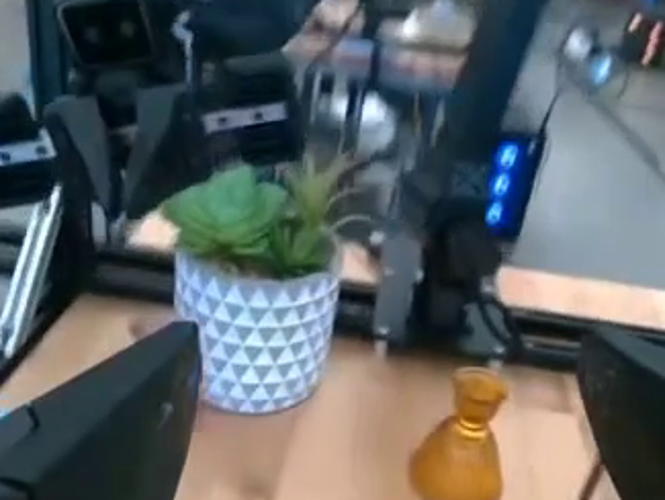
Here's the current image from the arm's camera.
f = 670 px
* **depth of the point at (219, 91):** 14.2in
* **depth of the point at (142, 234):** 28.8in
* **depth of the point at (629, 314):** 28.5in
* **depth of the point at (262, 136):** 14.8in
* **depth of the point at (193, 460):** 18.9in
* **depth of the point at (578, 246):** 107.6in
